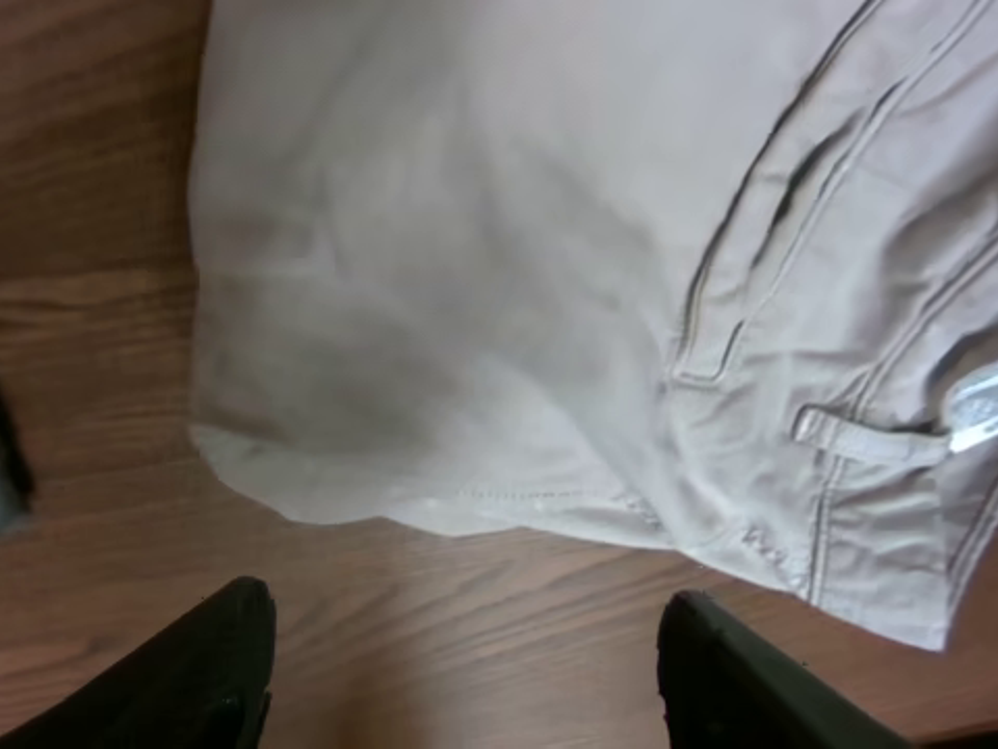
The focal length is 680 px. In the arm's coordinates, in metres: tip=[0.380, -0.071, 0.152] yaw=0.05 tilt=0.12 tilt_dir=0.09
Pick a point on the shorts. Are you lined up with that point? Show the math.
Shorts: at (491, 271)
Spot straight below the gripper: (423, 335)
Error right in the image ≈ 0.019 m
Error up in the image ≈ 0.018 m
Image right, in the arm's axes = (cos(yaw), sin(yaw)) = (cos(0.05), sin(0.05)) = (0.999, 0.050)
Image up, in the arm's axes = (-sin(yaw), cos(yaw)) = (-0.050, 0.999)
Move = error right × image right + error up × image up = 0.019 × (0.999, 0.050) + 0.018 × (-0.050, 0.999) = (0.018, 0.019) m
New position = tip + move = (0.380, -0.071) + (0.018, 0.019) = (0.398, -0.052) m
Length of the move = √(0.018² + 0.019²) = 0.026 m
Lined up (within 0.02 m)? 0.026 ≥ 0.02, so no
